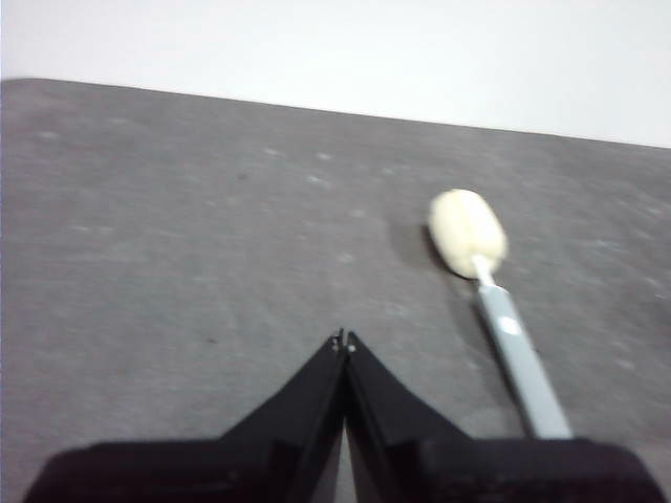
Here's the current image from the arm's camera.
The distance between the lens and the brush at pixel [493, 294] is 34.0 centimeters.
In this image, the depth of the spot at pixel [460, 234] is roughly 38.5 centimeters.
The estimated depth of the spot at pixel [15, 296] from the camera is 29.8 centimeters.
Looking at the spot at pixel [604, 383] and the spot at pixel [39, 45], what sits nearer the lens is the spot at pixel [604, 383].
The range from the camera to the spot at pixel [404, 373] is 29.2 centimeters.
